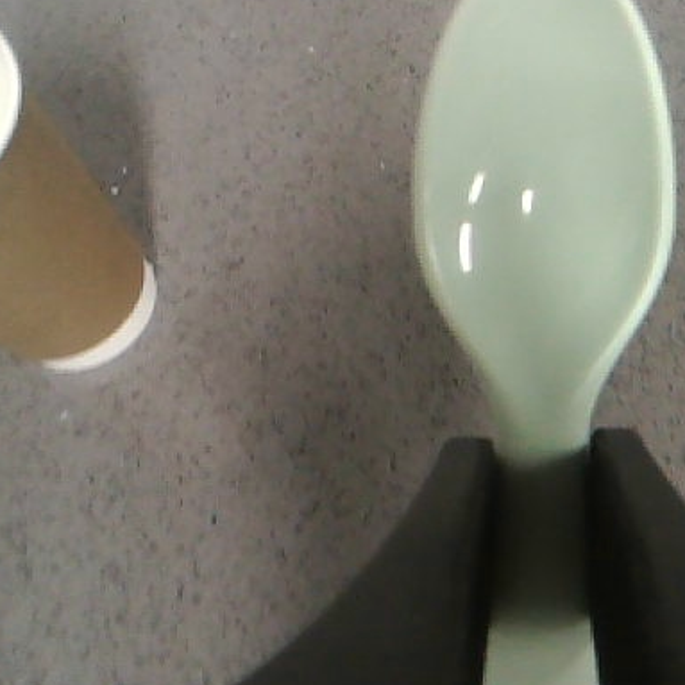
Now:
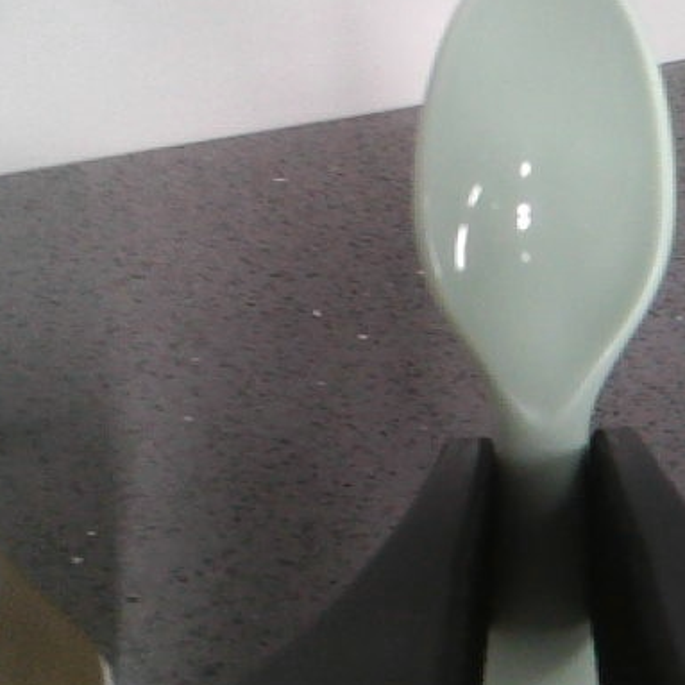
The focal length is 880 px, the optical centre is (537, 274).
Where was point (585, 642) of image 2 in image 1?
moved
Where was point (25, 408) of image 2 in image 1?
[59, 80]
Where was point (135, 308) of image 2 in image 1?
[145, 0]
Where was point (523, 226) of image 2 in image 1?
moved
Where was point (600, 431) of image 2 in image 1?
on the gripper
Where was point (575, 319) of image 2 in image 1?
moved
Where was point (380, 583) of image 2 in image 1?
on the gripper
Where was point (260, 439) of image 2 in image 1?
[261, 95]
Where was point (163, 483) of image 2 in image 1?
[180, 131]
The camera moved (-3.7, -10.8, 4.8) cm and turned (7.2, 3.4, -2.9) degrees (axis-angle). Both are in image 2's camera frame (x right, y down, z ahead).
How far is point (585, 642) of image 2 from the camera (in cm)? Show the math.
In image 1: it moved, so can't triangulate
Depth ≈ 11.3 cm
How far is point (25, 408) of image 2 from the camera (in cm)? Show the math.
In image 1: (59, 80)
Lens distortion: small
Without the rotation = (59, 80) rotated by (-7.2, -3.4, 2.9) degrees = (8, 163)
Parallax in y = 163 − 408 = -245 px
Pixels from centre = 163 − 274 = -111 px
Depth = (focal length × move down − pixels from centre × move ahead) ÷ parallax = (880 × (-10.8) − (-111) × 4.8) ÷ (-245) = (-9504 − (-532.8)) ÷ (-245) = -8971.2 ÷ (-245) = 36.6 cm
